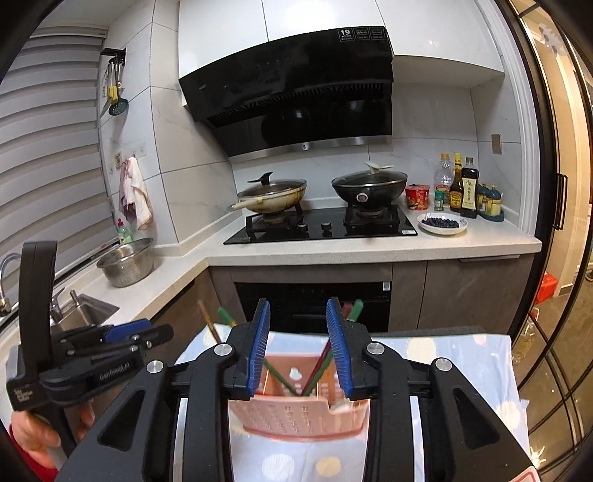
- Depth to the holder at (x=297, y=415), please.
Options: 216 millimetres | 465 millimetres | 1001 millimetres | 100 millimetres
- 216 millimetres
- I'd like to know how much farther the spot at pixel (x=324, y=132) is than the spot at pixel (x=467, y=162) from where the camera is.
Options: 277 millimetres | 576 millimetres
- 277 millimetres
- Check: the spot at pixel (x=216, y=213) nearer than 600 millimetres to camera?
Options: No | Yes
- No
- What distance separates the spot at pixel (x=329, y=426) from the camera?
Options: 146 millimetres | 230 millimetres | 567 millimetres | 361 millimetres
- 230 millimetres
